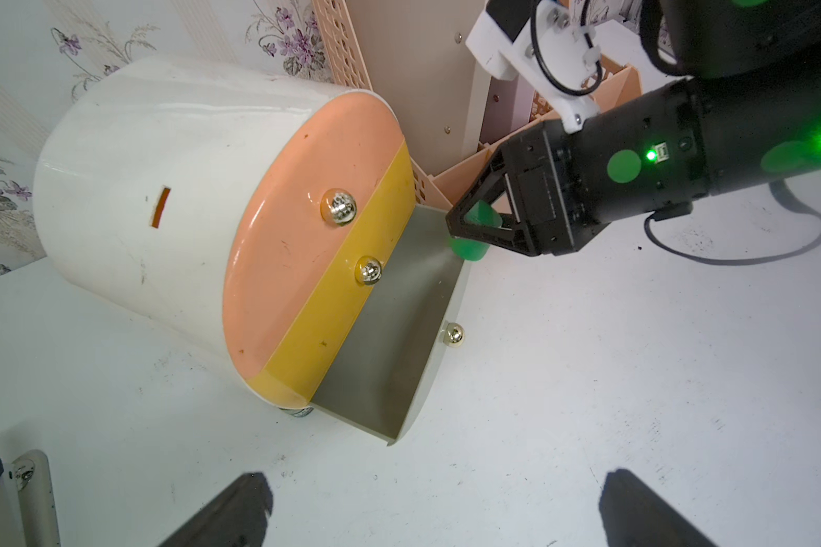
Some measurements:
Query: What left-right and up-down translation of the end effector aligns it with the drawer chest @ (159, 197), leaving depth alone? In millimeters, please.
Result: left 156 millimetres, up 42 millimetres
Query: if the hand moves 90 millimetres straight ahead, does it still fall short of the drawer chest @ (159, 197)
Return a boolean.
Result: true
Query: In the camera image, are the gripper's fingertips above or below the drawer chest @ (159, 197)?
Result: below
